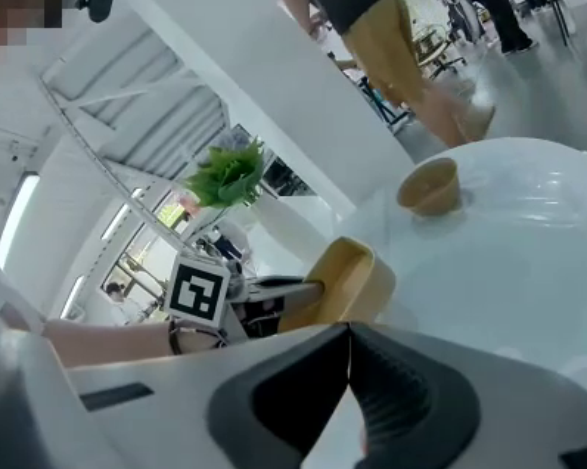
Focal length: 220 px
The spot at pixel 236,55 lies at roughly 0.449 meters from the camera.
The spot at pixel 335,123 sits 0.524 meters from the camera.
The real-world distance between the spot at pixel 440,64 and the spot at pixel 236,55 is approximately 3.243 meters.
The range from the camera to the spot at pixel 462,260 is 0.223 meters.
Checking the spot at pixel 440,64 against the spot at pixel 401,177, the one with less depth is the spot at pixel 401,177.
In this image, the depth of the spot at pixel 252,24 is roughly 0.437 meters.
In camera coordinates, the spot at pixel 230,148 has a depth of 0.381 meters.
